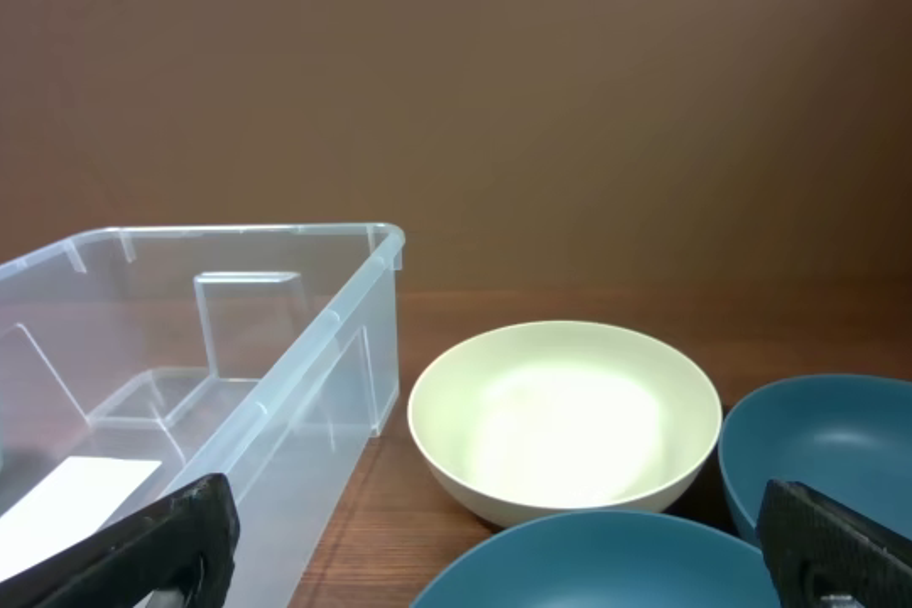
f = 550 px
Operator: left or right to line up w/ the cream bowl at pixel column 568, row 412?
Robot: right
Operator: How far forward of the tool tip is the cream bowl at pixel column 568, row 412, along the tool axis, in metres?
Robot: That'd be 0.277 metres.
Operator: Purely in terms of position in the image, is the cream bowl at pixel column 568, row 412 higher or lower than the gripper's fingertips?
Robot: In the image, the cream bowl at pixel column 568, row 412 appears higher than the gripper's fingertips.
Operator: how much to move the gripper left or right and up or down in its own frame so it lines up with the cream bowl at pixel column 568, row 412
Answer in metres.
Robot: It's 0.041 metres to the right and 0.182 metres down in the gripper's frame.
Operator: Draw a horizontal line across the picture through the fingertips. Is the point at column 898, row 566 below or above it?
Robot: In the picture, the point at column 898, row 566 is below the fingertips.
